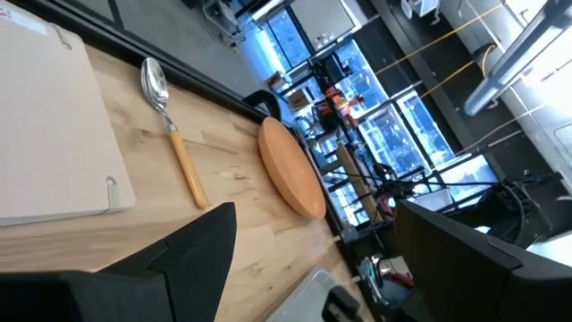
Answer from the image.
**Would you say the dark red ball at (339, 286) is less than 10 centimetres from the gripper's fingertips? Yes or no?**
I don't see the dark red ball anywhere in the frame.

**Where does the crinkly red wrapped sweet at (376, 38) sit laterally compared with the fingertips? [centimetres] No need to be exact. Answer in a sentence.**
I can't answer that: there isn't a crinkly red wrapped sweet in the photo.

